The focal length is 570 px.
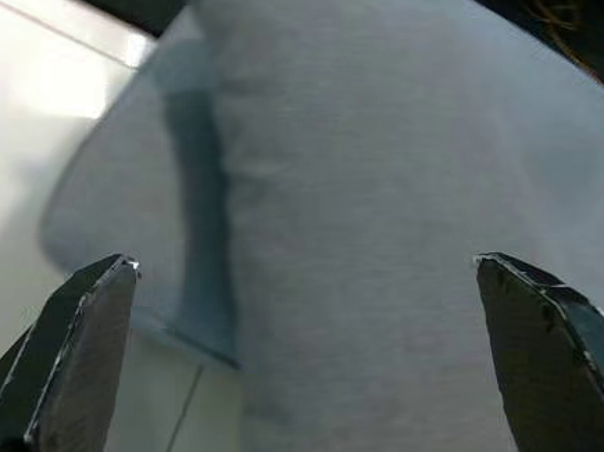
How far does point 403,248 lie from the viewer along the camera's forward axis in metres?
0.374

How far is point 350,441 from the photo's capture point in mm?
328

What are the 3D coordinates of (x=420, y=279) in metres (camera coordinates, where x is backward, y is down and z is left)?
(-0.369, 0.034, -0.074)

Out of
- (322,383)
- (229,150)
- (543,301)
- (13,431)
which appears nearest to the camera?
(13,431)

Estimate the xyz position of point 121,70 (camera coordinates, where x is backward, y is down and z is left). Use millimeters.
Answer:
(-924, -258, 298)

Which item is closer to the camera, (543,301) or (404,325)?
(543,301)

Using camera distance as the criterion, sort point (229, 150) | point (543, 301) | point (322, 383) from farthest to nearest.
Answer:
1. point (229, 150)
2. point (322, 383)
3. point (543, 301)

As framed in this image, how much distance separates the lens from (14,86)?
845mm

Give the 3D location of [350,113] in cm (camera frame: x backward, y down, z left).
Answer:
(-40.7, -8.0, -3.4)

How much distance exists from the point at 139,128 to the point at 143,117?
0.49 inches

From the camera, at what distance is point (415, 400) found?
341 millimetres

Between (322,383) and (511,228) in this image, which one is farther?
(511,228)

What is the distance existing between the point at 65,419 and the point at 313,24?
40.4 centimetres

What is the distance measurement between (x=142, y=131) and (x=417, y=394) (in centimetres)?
29.1

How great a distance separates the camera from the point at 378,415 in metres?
0.332

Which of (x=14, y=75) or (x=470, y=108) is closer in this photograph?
(x=470, y=108)

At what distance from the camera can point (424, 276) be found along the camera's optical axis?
371 mm

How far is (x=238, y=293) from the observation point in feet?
1.238

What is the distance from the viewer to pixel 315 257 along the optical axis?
0.361 metres

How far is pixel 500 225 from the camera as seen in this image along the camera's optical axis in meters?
0.428

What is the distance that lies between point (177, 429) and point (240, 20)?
534 millimetres

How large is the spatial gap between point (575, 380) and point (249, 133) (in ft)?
1.133

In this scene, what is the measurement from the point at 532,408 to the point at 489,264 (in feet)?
0.098
